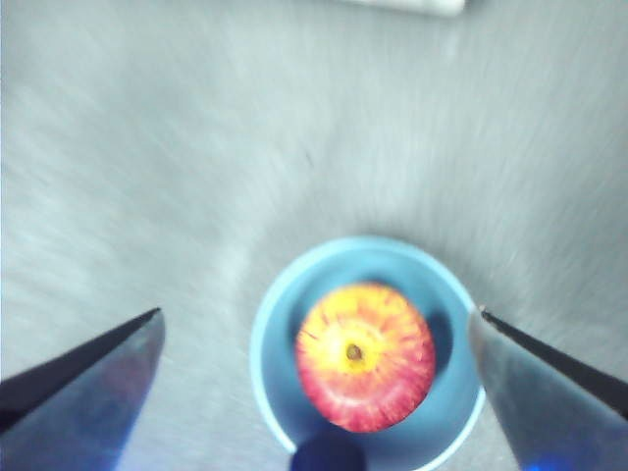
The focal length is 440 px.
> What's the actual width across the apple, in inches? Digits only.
2.8
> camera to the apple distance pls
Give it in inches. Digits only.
8.7
